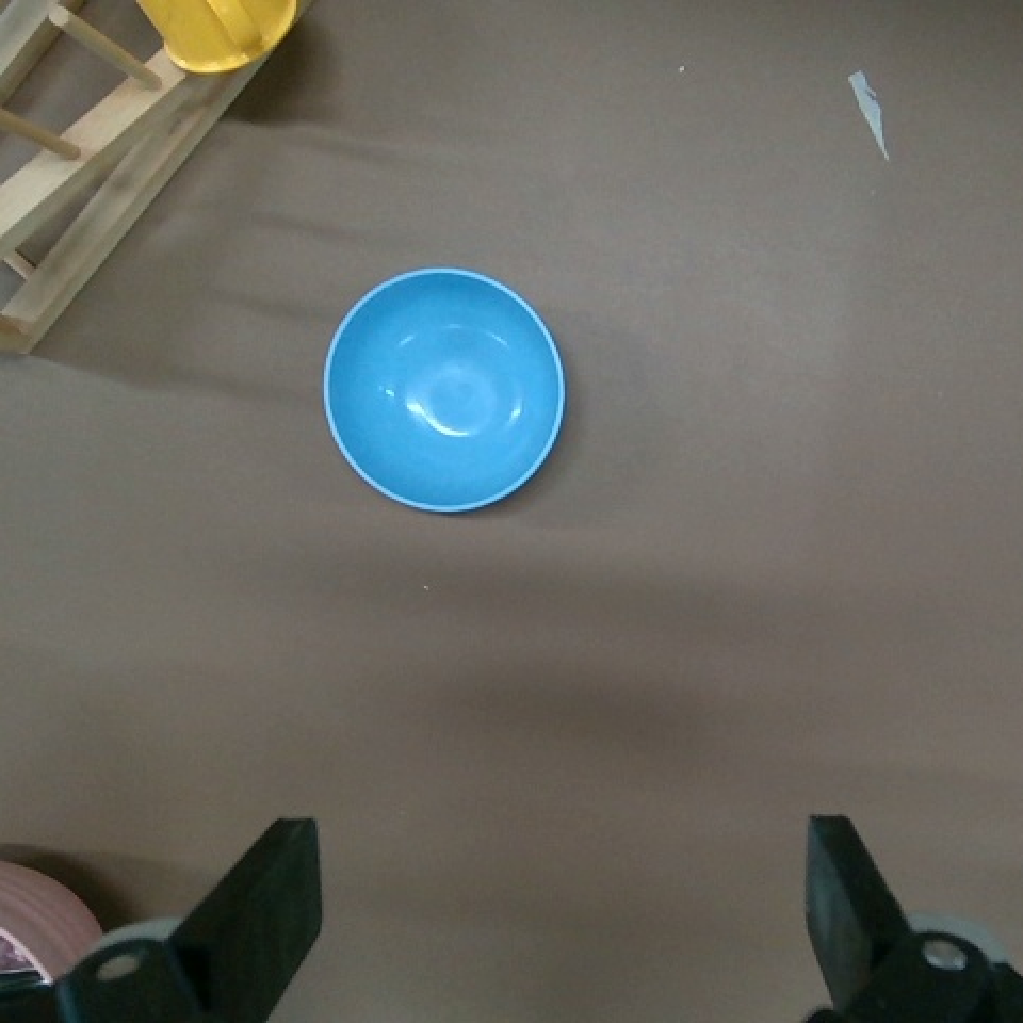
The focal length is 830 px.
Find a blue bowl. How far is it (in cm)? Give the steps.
Position in the image: (442, 388)
Edge pixels: (322, 391), (565, 391)
Size in pixels = 565 - 322 = 243 px
Physical size ≈ 13.5 cm
Distance = focal length * physical size / size in pixels = 830 * 13.5 / 243 = 46.1 cm
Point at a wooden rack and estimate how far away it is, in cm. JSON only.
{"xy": [47, 180], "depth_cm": 42.2}
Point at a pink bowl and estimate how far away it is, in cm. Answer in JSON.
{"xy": [7, 917], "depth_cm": 46.9}
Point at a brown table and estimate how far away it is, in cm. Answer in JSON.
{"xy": [785, 638], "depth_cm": 52.9}
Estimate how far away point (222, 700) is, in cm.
53.2
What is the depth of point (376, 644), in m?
0.528
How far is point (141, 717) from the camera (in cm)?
53.3
